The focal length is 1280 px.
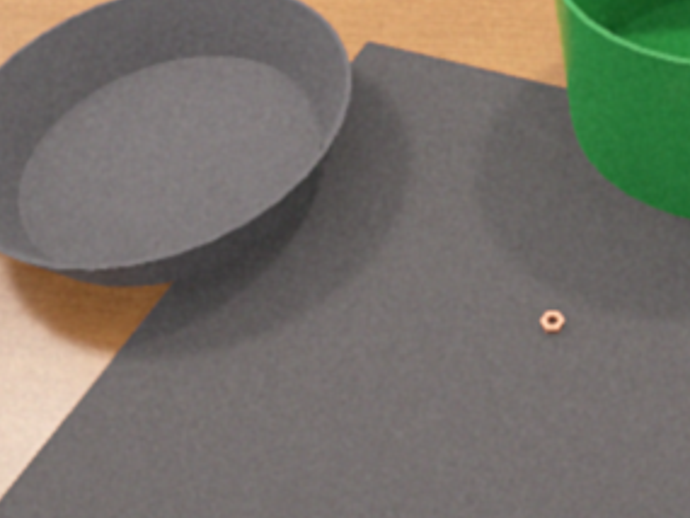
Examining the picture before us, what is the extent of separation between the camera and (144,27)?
2.752ft

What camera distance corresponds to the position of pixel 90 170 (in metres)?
0.791

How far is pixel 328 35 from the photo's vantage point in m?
0.771

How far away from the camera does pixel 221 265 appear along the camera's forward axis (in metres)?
0.723

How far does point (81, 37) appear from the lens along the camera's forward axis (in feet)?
2.730

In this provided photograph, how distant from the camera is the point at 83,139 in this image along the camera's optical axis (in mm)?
812

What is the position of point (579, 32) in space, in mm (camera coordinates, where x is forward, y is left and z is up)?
(633, -118, 114)

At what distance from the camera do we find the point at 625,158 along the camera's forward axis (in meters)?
0.671

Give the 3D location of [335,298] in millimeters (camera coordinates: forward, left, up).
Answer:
(691, 5, -21)

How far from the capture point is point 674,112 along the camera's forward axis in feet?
2.022

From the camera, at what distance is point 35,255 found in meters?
0.734
